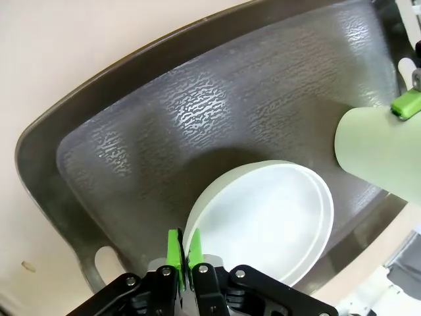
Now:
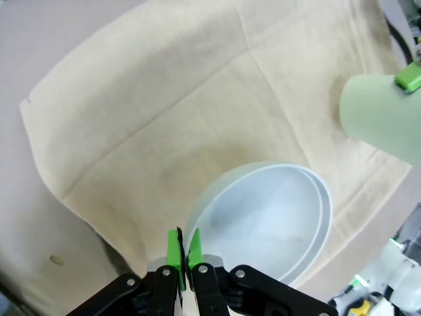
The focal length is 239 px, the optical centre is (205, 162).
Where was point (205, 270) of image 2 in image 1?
on the gripper
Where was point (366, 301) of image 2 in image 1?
out of view
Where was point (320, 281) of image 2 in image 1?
hidden
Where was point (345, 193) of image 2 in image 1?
[346, 221]
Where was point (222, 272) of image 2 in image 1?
on the gripper
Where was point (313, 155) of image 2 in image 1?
hidden
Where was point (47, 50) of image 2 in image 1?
[34, 29]
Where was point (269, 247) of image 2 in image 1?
hidden
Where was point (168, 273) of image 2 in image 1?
on the gripper
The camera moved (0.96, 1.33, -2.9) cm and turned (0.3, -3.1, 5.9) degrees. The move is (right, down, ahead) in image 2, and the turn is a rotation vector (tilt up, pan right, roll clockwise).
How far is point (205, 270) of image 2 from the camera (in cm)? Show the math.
Match in image 1: it moves with the camera, so can't triangulate
Estimated depth ≈ 10.1 cm
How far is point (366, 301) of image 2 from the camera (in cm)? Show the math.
Match in image 1: out of view, so can't triangulate
Estimated depth ≈ 60.3 cm
